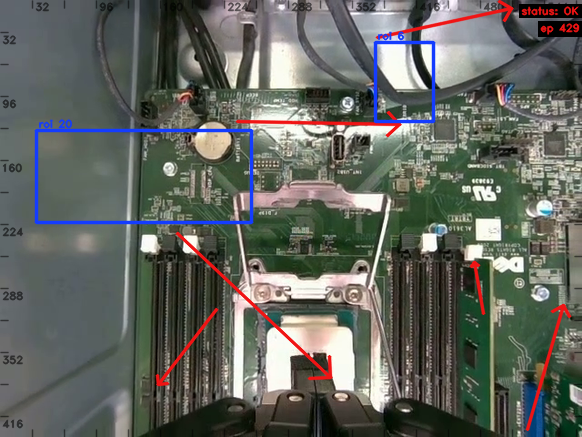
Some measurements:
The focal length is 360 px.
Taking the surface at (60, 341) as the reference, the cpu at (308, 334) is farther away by 45 mm.
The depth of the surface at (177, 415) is 184 mm.
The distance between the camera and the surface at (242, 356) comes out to 185 mm.
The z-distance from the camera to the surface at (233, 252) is 190 mm.
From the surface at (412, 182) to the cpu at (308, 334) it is 95 mm.
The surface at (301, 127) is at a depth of 193 mm.
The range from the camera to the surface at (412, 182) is 190 mm.
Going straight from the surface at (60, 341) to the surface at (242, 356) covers 84 mm.
